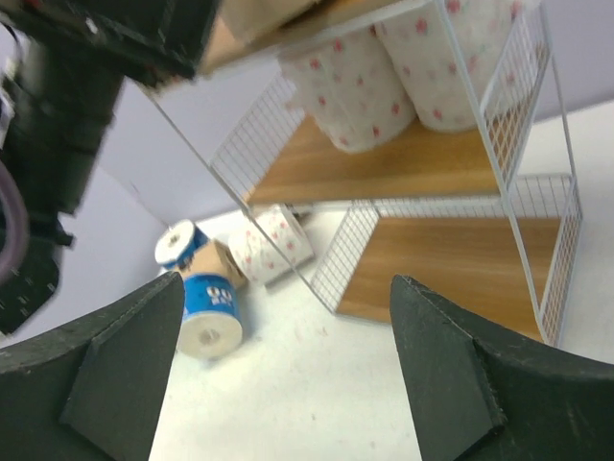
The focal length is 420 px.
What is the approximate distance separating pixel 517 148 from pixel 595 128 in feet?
1.306

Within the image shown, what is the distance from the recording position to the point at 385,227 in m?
0.695

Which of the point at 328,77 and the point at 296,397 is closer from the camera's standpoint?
the point at 328,77

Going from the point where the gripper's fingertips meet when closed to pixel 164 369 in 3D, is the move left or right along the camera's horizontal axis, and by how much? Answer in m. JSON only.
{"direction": "left", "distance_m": 0.036}

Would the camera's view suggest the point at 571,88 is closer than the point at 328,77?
No

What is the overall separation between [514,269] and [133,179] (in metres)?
0.862

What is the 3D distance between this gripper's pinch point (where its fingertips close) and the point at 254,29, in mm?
203

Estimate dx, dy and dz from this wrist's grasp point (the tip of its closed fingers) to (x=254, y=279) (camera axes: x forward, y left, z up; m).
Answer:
(0.581, 0.085, -0.069)

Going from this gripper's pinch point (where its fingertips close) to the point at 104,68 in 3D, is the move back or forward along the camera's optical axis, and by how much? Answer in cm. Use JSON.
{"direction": "forward", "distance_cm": 9.2}

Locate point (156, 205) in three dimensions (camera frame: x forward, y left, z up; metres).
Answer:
(1.081, 0.395, 0.067)

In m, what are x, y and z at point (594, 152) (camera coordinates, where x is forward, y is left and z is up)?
(0.590, -0.403, 0.110)

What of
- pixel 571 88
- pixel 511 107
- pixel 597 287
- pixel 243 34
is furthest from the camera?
pixel 571 88

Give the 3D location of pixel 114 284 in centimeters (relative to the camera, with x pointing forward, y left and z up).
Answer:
(97.8, 46.0, -13.0)

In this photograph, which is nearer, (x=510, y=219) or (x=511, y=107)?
(x=510, y=219)

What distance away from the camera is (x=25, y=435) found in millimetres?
60

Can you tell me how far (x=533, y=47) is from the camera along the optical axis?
343 mm

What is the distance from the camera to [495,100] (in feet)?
1.121

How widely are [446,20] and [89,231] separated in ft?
3.069

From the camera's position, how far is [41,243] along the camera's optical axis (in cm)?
27.0

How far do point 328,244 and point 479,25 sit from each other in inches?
19.54

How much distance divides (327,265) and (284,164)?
0.881ft

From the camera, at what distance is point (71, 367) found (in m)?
0.072

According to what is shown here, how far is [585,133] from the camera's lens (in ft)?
2.032

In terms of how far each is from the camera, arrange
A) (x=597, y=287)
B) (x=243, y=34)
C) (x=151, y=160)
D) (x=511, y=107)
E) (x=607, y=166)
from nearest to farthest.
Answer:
(x=243, y=34)
(x=511, y=107)
(x=597, y=287)
(x=607, y=166)
(x=151, y=160)

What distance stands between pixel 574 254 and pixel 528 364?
51.8 cm

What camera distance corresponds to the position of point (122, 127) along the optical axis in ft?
2.911

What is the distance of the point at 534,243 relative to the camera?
1.755 feet
